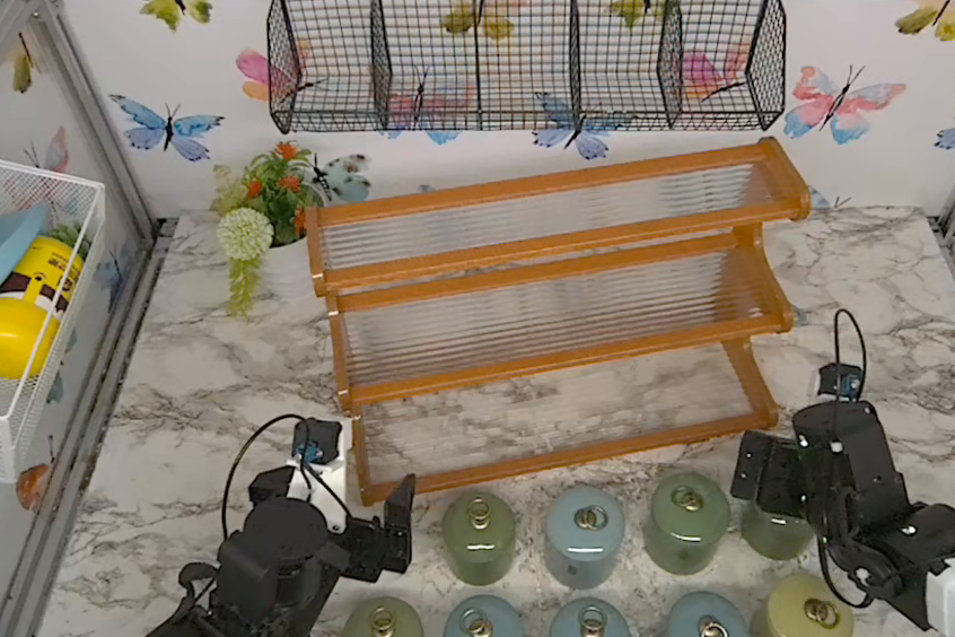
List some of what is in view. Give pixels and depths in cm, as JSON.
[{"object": "yellow-green canister", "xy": [808, 619], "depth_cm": 78.7}, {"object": "artificial flower plant", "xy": [281, 182], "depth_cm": 105.8}, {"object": "yellow bottle", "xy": [14, 336], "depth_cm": 71.2}, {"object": "wooden three-tier shelf", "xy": [605, 312], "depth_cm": 94.4}]
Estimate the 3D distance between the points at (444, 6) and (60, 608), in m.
0.77
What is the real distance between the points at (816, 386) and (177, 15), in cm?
83.4
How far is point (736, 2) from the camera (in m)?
0.96
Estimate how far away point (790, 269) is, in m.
1.19
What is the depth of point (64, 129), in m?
1.08
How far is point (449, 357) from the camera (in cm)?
91.2
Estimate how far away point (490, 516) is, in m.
0.86
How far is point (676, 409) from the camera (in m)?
1.04
